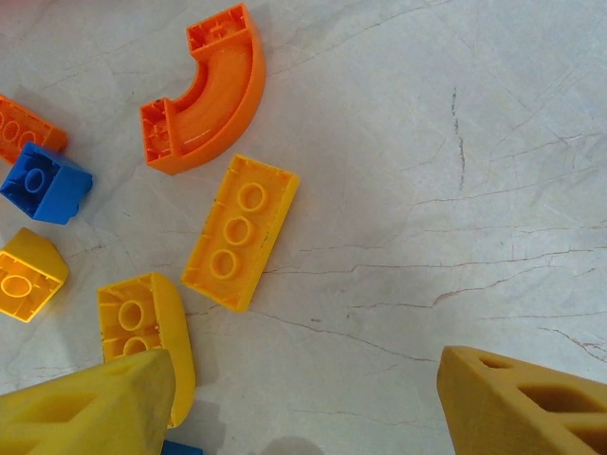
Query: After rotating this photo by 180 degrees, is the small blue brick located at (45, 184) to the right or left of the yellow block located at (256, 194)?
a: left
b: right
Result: b
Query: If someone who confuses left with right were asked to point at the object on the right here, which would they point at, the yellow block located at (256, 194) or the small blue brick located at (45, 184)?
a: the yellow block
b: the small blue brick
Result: b
